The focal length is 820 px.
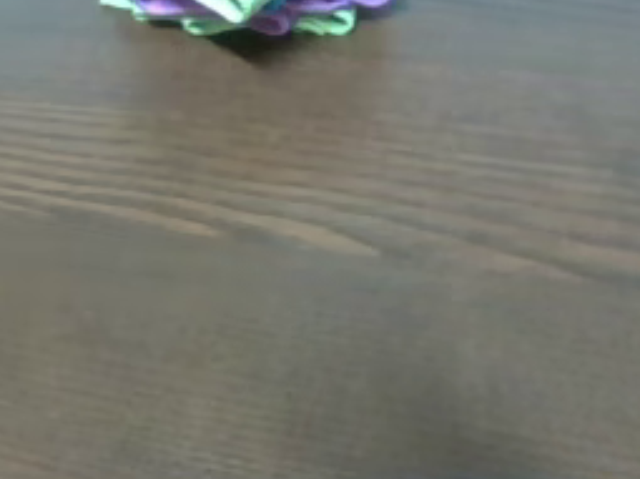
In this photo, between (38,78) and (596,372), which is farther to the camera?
(38,78)

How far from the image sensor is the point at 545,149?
1.226 ft

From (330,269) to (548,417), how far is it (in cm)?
9.5

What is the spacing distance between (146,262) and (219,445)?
3.55 inches

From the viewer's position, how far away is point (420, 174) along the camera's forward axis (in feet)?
1.178

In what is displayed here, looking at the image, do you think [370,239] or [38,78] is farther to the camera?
[38,78]

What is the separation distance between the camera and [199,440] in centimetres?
25.9

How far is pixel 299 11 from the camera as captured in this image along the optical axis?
431 mm

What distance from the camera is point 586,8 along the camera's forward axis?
46.3 centimetres

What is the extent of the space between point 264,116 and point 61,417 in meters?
0.183

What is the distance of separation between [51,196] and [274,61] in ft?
0.467

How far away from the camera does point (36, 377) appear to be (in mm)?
274

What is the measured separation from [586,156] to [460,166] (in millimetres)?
54

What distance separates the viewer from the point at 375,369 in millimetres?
282

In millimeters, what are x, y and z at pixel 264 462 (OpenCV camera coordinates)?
(-18, 70, 254)

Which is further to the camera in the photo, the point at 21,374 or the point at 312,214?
the point at 312,214

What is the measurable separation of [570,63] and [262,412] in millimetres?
254

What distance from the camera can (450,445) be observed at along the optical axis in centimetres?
26.1

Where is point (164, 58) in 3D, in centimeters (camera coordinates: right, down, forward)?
(-8.3, -9.5, 42.6)

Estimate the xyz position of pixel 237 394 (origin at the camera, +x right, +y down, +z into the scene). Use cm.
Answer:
(-2.8, 5.3, 27.2)

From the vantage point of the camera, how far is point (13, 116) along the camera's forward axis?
1.271ft

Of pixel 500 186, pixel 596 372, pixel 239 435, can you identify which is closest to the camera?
pixel 239 435

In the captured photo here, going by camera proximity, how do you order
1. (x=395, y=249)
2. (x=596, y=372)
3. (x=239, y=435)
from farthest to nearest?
(x=395, y=249), (x=596, y=372), (x=239, y=435)
